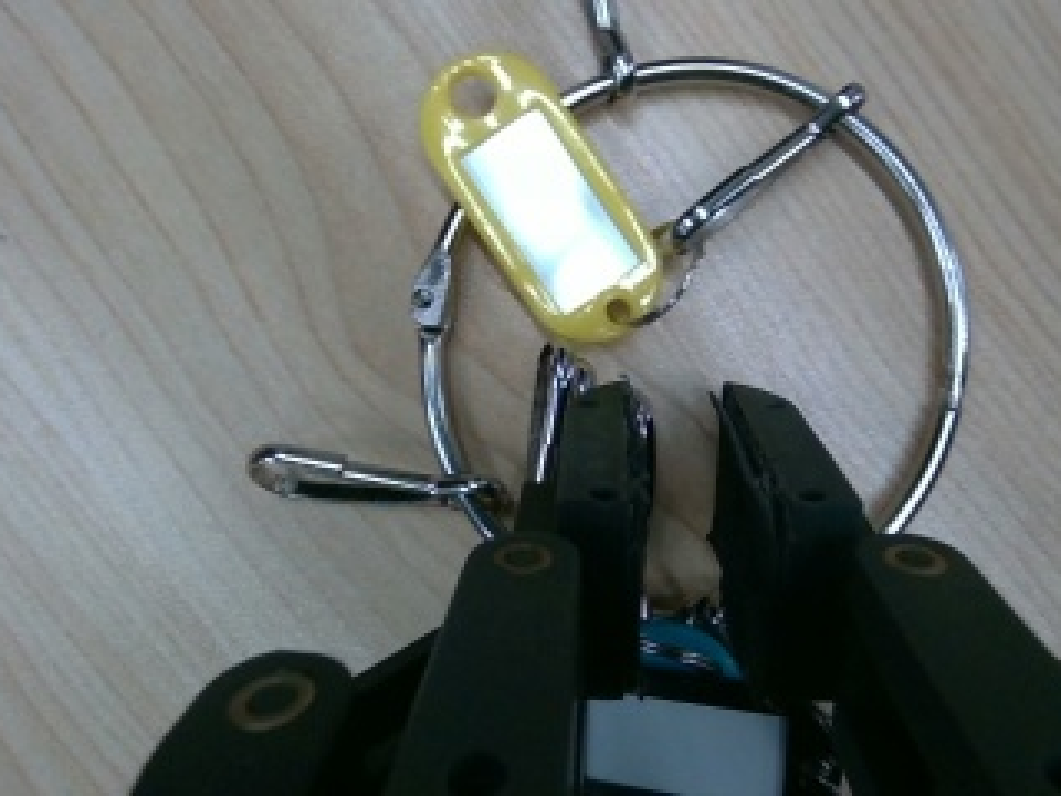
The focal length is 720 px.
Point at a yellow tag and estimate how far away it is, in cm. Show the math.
Position in the image: (518, 164)
Endpoints: (454, 63), (626, 331)
Apparent size = √((626 - 454)² + (331 - 63)²) = 318 px
Actual size ≈ 5.0 cm
Depth = focal length × actual size / apparent size = 720 × 5.0 / 318 = 11.3 cm
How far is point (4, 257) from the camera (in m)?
0.116
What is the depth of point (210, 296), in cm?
11.6
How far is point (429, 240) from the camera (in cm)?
11.6
